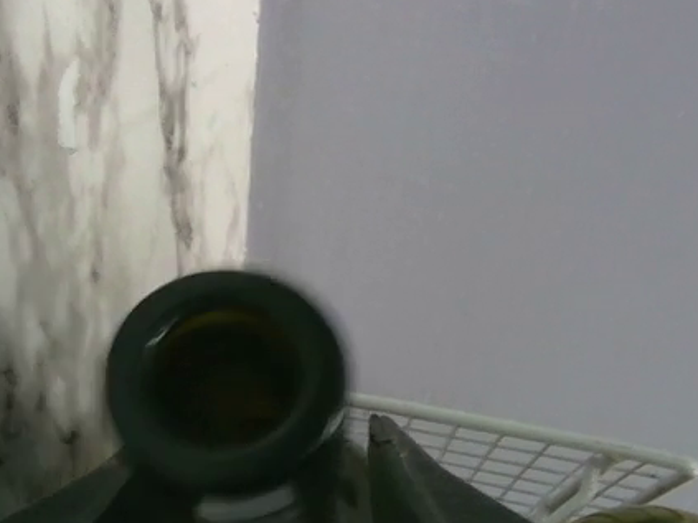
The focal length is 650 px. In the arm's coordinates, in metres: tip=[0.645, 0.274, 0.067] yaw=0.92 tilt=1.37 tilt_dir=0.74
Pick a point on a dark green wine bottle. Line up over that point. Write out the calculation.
Dark green wine bottle: pixel (225, 370)
Going straight down, the gripper lands at: (99, 395)
Gap right in the image ≈ -0.016 m, after correcting for the viewing angle (in raw pixels, the point is right of the landing spot)
Gap up in the image ≈ 0.057 m
Image right, in the arm's axes = (cos(yaw), sin(yaw)) = (cos(0.92), sin(0.92)) = (0.606, 0.796)
Image up, in the arm's axes = (-sin(yaw), cos(yaw)) = (-0.796, 0.606)
Move = gap right * image right + gap up * image up = -0.016 * (0.606, 0.796) + 0.057 * (-0.796, 0.606) = (-0.055, 0.022) m
Target = tip + move = (0.645, 0.274) + (-0.055, 0.022) = (0.590, 0.296) m
Distance to move = sqrt((-0.055)^2 + 0.022^2) = 0.059 m
Lined up before the move (within 0.02 m)? 0.059 >= 0.02, so no
